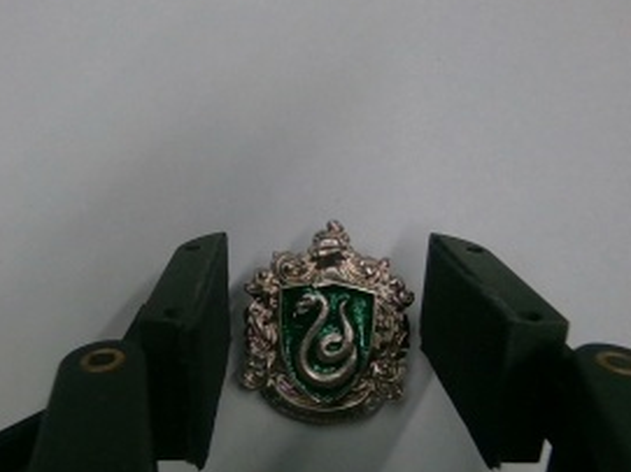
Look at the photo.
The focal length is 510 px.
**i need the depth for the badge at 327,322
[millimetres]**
90 millimetres

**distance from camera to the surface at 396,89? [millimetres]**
142 millimetres

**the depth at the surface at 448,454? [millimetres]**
108 millimetres

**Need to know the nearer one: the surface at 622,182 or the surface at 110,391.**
the surface at 110,391

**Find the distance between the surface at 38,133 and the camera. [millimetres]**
128 millimetres

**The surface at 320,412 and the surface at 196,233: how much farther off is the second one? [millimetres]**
26 millimetres

